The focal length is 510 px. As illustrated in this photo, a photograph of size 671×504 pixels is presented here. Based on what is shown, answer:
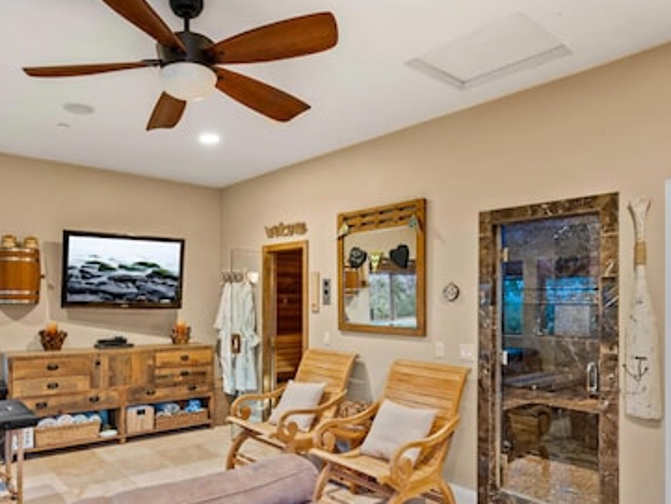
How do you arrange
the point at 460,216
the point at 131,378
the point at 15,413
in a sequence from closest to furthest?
1. the point at 15,413
2. the point at 460,216
3. the point at 131,378

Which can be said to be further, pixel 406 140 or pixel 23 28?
pixel 406 140

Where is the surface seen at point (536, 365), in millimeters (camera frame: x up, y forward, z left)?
(-785, 3641, -1328)

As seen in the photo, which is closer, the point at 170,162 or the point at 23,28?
the point at 23,28

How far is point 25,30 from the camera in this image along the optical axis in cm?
262

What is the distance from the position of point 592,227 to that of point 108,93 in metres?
3.28

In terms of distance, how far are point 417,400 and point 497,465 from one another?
2.23 feet

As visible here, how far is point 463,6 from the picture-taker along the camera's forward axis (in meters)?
2.70

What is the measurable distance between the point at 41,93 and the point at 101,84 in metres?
0.50

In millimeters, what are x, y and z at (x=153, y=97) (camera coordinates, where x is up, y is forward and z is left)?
(1080, 3563, 1301)

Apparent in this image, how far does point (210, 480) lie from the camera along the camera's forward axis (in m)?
1.54

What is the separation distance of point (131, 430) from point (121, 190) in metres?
2.64

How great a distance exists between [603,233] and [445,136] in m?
1.36

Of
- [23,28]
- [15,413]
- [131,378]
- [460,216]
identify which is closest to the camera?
[23,28]

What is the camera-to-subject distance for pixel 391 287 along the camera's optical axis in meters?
4.43

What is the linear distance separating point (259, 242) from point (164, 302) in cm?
130

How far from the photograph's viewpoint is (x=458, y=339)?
3913 millimetres

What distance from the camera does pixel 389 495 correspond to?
3268 mm

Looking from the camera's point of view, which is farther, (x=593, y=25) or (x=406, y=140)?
(x=406, y=140)

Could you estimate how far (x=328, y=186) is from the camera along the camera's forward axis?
5046mm

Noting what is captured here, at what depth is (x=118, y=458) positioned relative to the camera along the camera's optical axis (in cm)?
441

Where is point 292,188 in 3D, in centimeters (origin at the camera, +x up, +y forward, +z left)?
(65, 542, 48)

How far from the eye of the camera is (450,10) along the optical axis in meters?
2.73
